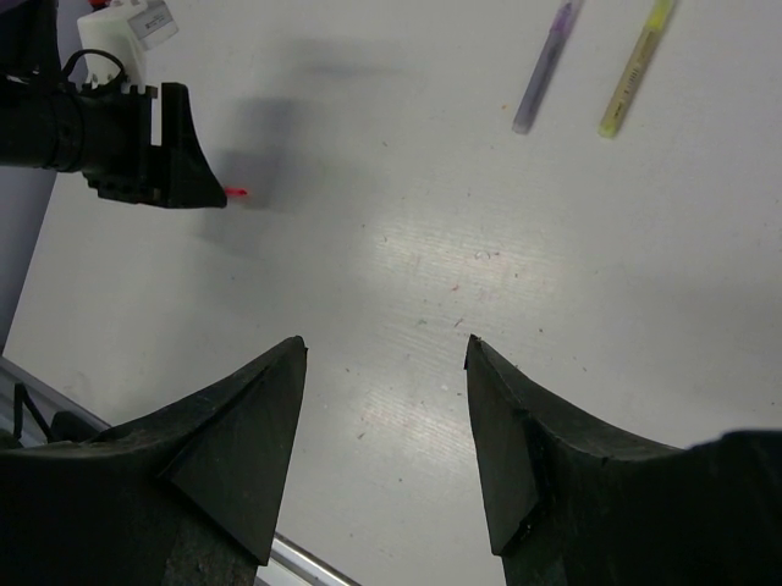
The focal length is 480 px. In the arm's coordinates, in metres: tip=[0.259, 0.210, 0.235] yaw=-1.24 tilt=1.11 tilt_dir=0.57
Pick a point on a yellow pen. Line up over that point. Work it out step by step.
Yellow pen: at (620, 103)
Going straight down, the gripper lands at: (534, 364)
Gap right in the image ≈ 0.072 m
Gap up in the image ≈ 0.185 m
Image right, in the arm's axes = (cos(yaw), sin(yaw)) = (cos(-1.24), sin(-1.24)) = (0.325, -0.946)
Image up, in the arm's axes = (-sin(yaw), cos(yaw)) = (0.946, 0.325)
Move = gap right × image right + gap up × image up = 0.072 × (0.325, -0.946) + 0.185 × (0.946, 0.325) = (0.198, -0.008) m
Target = tip + move = (0.259, 0.210) + (0.198, -0.008) = (0.457, 0.202) m
Length of the move = √(0.198² + (-0.008)²) = 0.198 m
Lined up before the move (within 0.02 m)? 0.198 ≥ 0.02, so no
